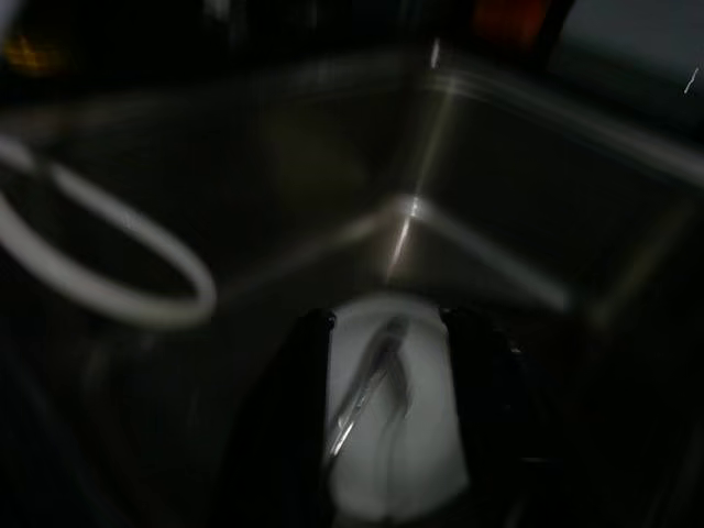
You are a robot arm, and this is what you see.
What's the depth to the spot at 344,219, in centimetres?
54.0 cm

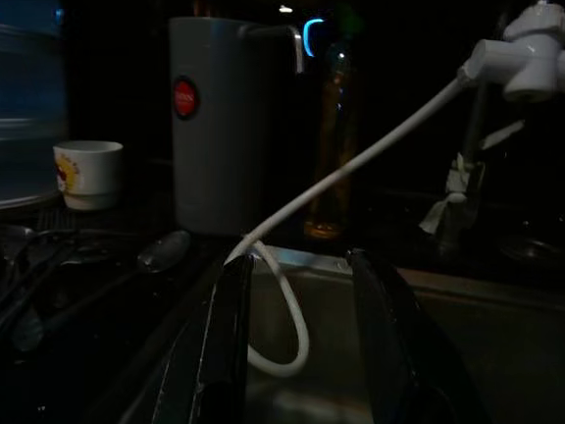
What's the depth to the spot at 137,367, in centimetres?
26.5 cm

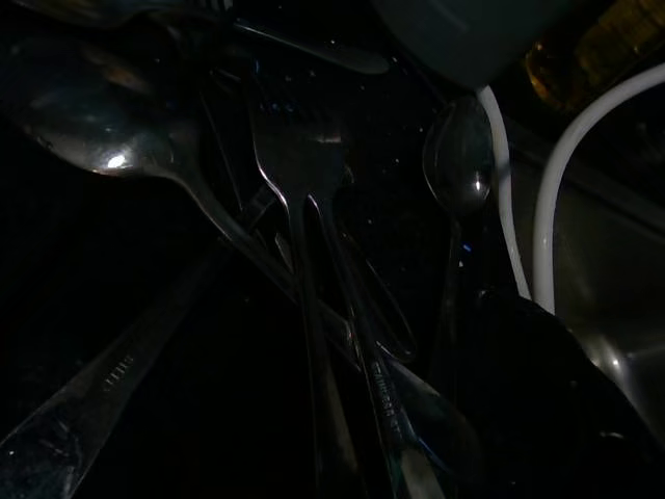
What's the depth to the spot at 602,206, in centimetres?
37.6 cm

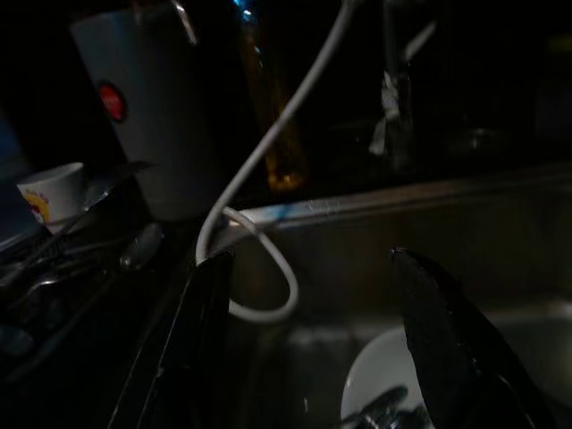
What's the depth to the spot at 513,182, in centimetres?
42.1 cm

